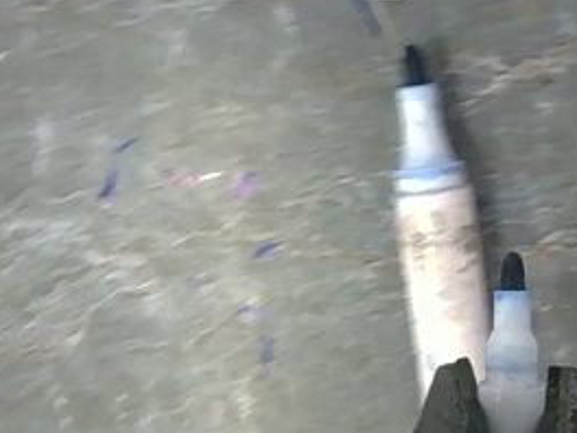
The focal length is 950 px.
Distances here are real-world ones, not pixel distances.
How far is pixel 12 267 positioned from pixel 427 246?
0.298 feet

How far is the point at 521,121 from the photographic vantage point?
0.588ft

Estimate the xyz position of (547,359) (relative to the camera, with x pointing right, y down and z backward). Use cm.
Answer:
(5.2, 2.9, -18.5)

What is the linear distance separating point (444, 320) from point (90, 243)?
77 mm

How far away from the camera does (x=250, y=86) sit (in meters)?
0.19

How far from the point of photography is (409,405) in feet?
0.64

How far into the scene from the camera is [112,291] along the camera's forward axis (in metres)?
0.21

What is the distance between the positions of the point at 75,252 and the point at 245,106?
0.158ft

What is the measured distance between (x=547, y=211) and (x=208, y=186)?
0.223 feet

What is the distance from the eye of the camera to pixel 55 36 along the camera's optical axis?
0.669 feet

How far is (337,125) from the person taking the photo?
19.0 cm

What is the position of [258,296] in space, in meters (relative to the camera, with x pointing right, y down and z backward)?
(-0.005, 0.016, -0.201)

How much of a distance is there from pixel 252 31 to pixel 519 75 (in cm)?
5.2

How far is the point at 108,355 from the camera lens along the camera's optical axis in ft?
0.70

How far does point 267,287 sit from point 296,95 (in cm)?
4.0

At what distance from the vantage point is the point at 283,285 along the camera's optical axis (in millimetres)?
199

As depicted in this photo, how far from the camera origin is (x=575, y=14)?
0.567 feet

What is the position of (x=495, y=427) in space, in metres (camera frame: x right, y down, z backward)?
(0.024, 0.025, -0.110)
